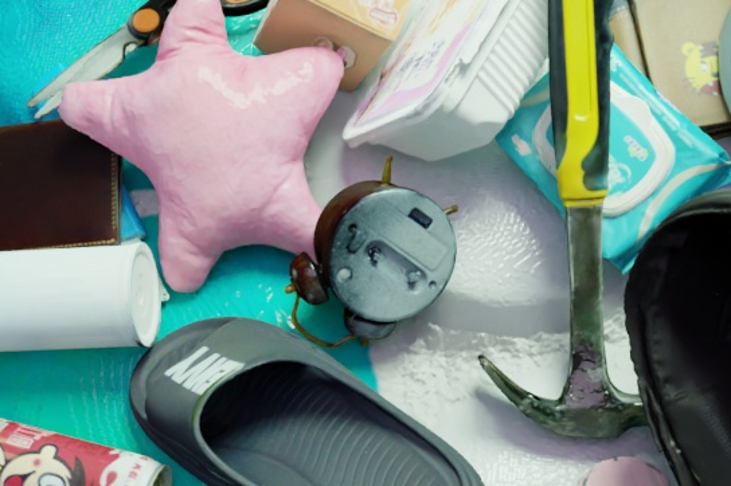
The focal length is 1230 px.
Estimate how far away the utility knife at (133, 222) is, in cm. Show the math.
Edge pixels: (111, 60), (161, 300)
Physical size parallel to the image plane ≈ 16.8 cm
Size in pixels = √((161 − 111)² + (300 − 60)²) = 245 px
Depth = focal length × physical size ÷ size in pixels = 1230 × 16.8 ÷ 245 = 84.3 cm
